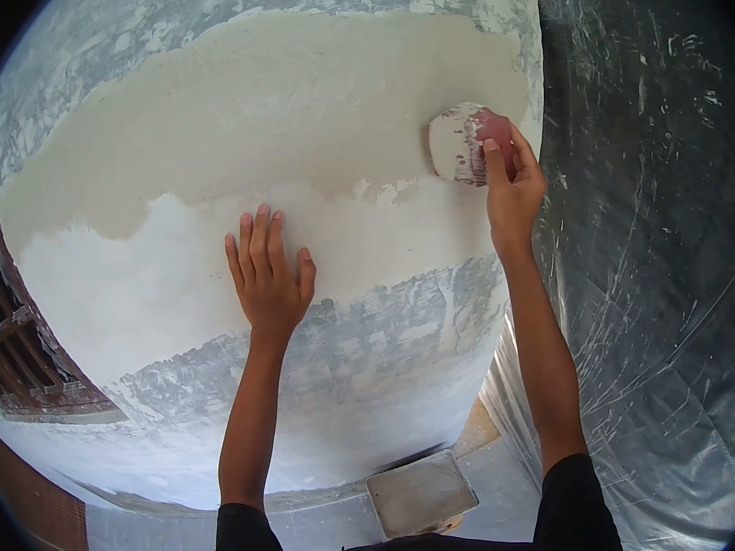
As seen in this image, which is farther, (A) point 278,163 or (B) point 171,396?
(B) point 171,396

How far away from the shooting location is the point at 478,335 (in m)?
0.56

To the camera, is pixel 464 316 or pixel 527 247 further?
pixel 464 316

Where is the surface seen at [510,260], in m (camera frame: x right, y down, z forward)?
(0.159, -0.018, 0.287)

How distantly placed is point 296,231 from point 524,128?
351 mm

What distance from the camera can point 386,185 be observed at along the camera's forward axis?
0.33m

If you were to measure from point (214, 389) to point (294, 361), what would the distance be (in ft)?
0.55

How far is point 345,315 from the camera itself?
1.383ft

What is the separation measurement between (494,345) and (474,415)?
1211mm

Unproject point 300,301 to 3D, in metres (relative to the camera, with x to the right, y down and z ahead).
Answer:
(-0.084, 0.032, 0.344)

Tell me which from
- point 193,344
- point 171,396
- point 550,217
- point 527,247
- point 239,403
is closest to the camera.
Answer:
point 527,247

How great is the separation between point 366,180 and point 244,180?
14.1 cm

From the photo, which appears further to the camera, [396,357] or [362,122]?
[396,357]

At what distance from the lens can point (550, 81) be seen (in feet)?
0.98

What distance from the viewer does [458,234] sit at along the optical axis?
40.3 cm

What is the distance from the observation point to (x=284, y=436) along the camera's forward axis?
1.860 ft

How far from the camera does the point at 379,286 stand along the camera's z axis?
1.349ft

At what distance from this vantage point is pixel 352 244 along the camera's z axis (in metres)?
0.36

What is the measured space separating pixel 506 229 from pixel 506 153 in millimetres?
93

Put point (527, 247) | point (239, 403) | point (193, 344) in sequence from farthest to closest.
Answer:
point (193, 344) > point (239, 403) > point (527, 247)

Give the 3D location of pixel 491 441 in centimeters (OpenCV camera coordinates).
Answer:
(70.3, 95.5, 130.0)

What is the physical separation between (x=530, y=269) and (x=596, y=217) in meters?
0.23

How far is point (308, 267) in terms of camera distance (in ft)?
1.11
